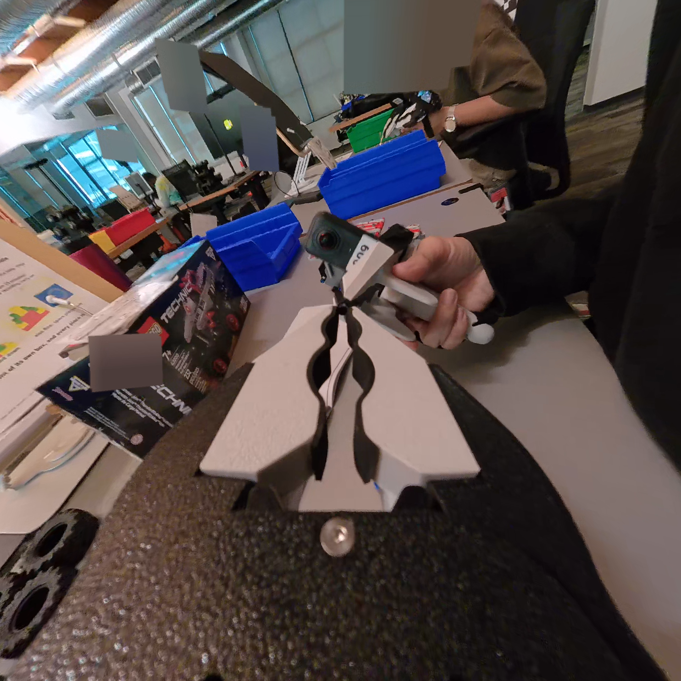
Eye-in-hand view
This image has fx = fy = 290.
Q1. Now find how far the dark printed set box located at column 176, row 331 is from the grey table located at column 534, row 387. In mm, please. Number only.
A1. 384

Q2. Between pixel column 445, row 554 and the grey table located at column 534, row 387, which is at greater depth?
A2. grey table located at column 534, row 387

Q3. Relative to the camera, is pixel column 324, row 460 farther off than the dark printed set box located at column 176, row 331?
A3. No

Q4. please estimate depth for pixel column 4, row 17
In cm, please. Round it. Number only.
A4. 273

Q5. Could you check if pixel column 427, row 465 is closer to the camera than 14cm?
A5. Yes

